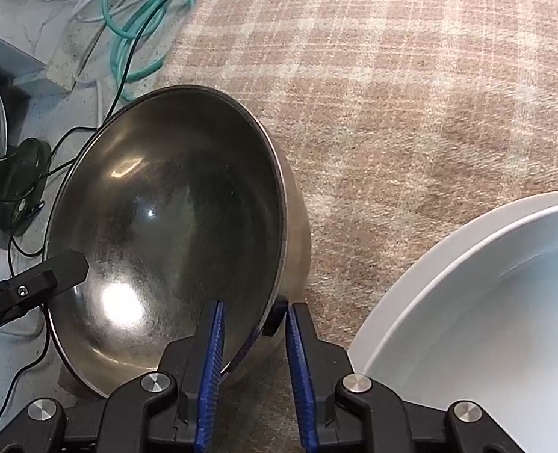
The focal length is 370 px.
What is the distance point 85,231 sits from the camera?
18.2 cm

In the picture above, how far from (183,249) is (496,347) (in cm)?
15.1

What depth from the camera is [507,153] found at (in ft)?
0.49

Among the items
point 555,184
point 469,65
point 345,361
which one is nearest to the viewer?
point 345,361

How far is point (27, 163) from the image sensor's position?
0.40m

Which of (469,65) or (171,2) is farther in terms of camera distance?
(171,2)

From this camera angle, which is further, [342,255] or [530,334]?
[342,255]

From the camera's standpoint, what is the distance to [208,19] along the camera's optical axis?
0.26 meters

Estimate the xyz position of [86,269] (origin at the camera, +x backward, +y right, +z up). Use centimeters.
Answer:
(-17.4, -10.0, -2.3)

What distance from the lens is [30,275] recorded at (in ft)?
0.49

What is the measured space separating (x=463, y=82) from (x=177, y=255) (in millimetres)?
172

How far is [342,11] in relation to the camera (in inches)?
8.23

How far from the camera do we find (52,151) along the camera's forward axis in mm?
379

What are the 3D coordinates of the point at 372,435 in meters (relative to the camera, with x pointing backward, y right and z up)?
(-0.064, 0.019, -0.041)

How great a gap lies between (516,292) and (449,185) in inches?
2.39

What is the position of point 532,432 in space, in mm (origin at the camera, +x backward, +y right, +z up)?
(-115, 112, -89)

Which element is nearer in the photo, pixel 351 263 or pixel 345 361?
pixel 345 361

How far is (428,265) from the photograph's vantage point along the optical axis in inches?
5.22

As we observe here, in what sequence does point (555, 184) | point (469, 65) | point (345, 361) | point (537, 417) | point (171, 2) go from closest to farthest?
point (345, 361) < point (537, 417) < point (555, 184) < point (469, 65) < point (171, 2)

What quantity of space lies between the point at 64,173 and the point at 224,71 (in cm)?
24.1

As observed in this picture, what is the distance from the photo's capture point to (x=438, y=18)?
0.18 meters

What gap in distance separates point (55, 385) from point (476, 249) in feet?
1.22

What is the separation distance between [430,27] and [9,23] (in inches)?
17.66
